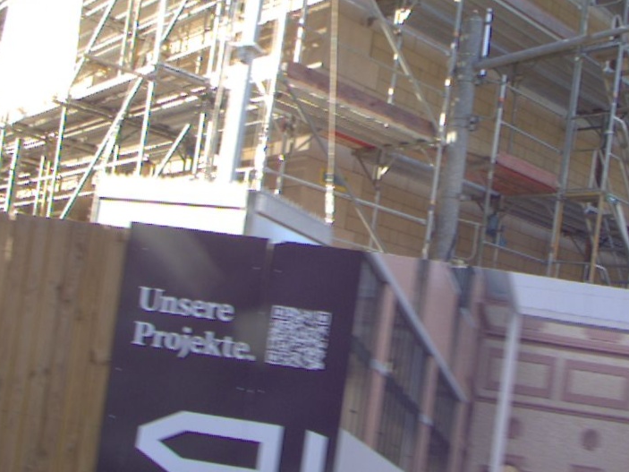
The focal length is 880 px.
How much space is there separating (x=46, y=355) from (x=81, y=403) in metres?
0.31

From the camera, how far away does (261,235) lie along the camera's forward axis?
466 centimetres

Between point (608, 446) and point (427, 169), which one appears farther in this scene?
point (427, 169)

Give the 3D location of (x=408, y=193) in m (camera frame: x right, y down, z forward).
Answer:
(1.40, -0.60, 13.17)

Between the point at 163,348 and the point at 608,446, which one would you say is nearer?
the point at 608,446

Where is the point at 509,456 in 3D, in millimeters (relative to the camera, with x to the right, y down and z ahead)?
(949, 1025, 4166)

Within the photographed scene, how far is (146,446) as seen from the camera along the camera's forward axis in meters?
4.38

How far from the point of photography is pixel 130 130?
1228 cm

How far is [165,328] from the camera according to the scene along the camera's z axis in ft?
14.5

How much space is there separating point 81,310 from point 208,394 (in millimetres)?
795

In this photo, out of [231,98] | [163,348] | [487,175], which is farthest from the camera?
[487,175]

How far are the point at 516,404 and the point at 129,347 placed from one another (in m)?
1.95

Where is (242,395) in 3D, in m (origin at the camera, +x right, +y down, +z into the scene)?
(-0.36, 0.76, 4.35)

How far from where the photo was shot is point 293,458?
4224 mm

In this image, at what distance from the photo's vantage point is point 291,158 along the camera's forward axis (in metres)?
12.2

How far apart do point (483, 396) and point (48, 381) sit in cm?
220

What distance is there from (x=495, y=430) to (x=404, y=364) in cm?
54

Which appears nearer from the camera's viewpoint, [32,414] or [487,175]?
[32,414]

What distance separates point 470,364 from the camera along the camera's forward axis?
426cm

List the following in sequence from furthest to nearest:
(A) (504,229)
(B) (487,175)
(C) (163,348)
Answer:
(A) (504,229)
(B) (487,175)
(C) (163,348)

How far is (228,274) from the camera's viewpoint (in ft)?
14.6

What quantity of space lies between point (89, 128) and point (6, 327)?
933cm

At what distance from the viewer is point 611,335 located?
4250 millimetres
